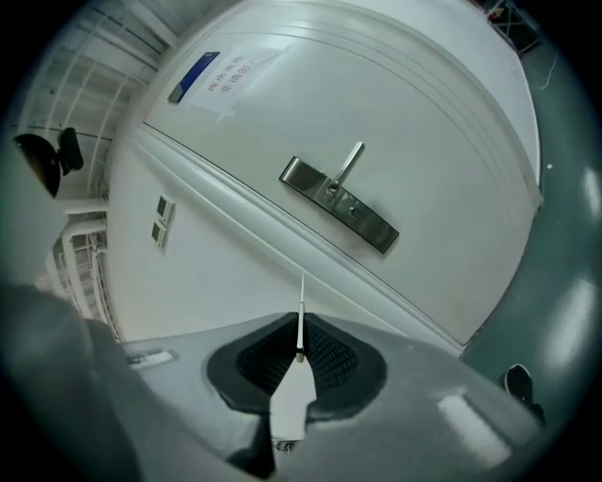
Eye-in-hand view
<question>Is the lock plate near x=308, y=181's width under 11 cm? True or false?</question>
<answer>true</answer>
